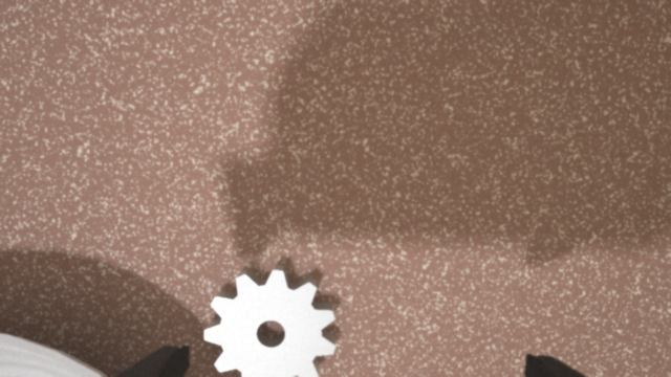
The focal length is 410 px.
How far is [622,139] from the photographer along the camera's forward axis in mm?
159

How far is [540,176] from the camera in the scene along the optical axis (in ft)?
0.528

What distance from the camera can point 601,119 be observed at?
158 millimetres

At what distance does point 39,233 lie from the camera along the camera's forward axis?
162mm

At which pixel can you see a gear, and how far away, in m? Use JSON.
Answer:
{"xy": [275, 306], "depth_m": 0.159}

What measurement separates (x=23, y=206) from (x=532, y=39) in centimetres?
20.4

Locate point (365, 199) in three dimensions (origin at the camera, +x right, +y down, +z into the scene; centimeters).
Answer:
(1.2, 0.4, 16.1)

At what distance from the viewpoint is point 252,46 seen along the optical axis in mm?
153

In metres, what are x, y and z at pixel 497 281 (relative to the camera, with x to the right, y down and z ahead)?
(0.065, 0.037, 0.166)

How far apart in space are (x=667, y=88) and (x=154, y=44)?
0.635 ft

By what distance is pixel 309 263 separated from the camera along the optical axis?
16.4 cm

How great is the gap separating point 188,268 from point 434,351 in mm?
105

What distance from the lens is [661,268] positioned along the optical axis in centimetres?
16.6

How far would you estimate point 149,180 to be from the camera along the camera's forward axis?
6.28 inches

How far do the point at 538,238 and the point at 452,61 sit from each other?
0.254ft
